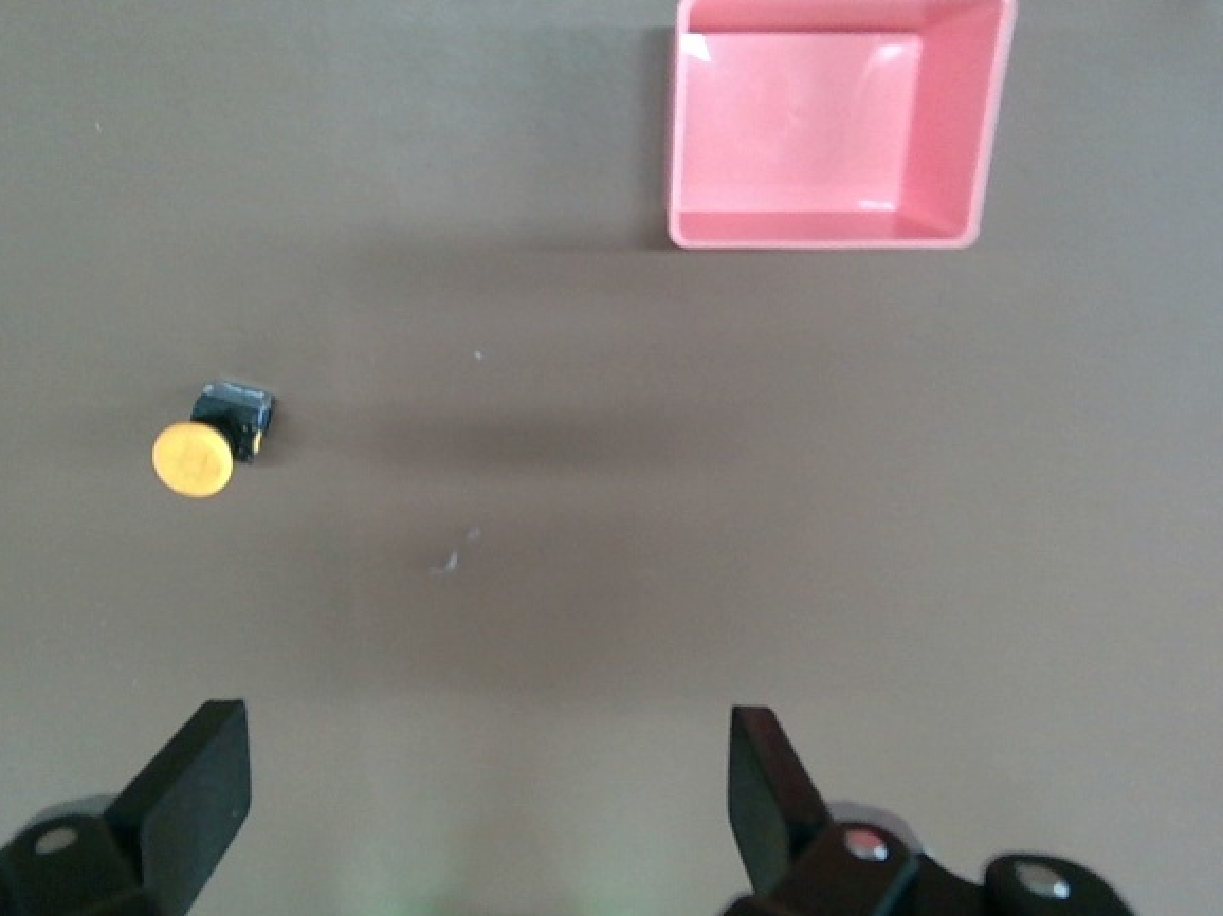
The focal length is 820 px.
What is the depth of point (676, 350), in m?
0.472
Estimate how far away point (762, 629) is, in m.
0.538
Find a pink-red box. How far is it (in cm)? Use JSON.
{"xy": [832, 119], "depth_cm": 42.9}
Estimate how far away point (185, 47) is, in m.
0.412
